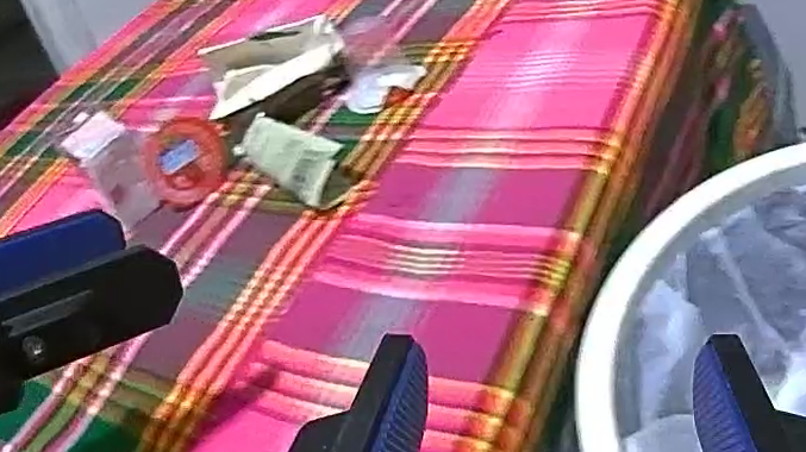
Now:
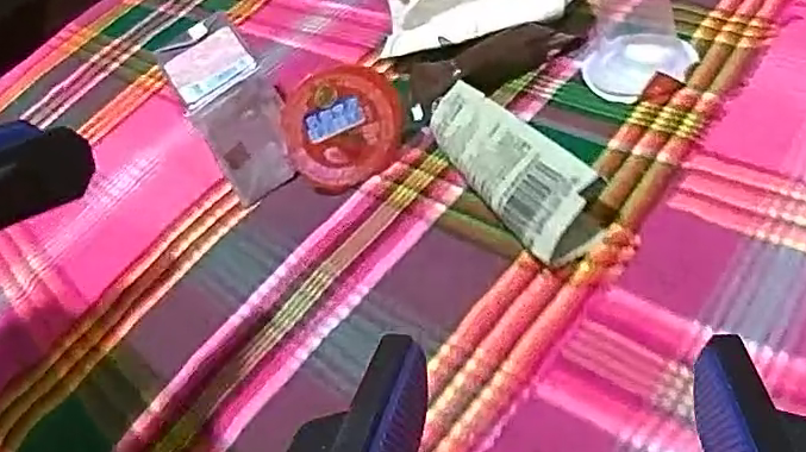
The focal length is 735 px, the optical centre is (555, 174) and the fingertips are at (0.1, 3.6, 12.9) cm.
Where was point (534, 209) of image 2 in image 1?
[306, 177]
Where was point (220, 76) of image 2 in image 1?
[102, 139]
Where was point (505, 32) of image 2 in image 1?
[292, 85]
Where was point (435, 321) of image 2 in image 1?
[251, 259]
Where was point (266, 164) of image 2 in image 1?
[138, 199]
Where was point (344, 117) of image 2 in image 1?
[186, 153]
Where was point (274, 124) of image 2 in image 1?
[140, 167]
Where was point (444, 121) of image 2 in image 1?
[251, 144]
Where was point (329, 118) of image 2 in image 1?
[175, 155]
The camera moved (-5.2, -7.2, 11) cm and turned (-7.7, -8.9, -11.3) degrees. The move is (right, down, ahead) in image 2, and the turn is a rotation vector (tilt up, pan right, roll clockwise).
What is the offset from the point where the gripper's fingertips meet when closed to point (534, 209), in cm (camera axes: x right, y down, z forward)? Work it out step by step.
Match in image 1: (306, 177)
Lens distortion: small
Without the rotation = (306, 177) rotated by (7.7, 8.9, 11.3) degrees = (439, 43)
Disparity in y = 43 - 209 = -166 px
Pixels from centre = 43 - 174 = -131 px
Depth = (focal length * move down - pixels from centre * move ahead) / disparity = (735 * (-7.2) - (-131) * 11) / (-166) = (-5292 - (-1441)) / (-166) = -3851 / (-166) = 23.2 cm
Right of the camera = (x - centre x) * depth / focal length = (534 - 555) * 23.2 / 735 = -0.7 cm
Down from the camera = (y - centre y) * depth / focal length = (209 - 174) * 23.2 / 735 = 1.1 cm
From the fingertips = (right, down, depth) - fingertips = (-0.7, 1.1, 23.2) - (0.1, 3.6, 12.9) = (-0.8, -2.5, 10.3) cm
If I closed now, would that point be between the fingertips? no
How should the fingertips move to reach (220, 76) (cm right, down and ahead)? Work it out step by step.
Match in image 1: (102, 139)
Lens distortion: too large to triangulate
Depth ≈ 25.3 cm
Right of the camera ≈ -12.5 cm
Down from the camera ≈ -3.7 cm
From the fingertips = (right, down, depth) - fingertips = (-12.5, -3.7, 25.3) - (0.1, 3.6, 12.9) = (-12.6, -7.3, 12.4) cm
If I closed now, would that point be between the fingertips? no
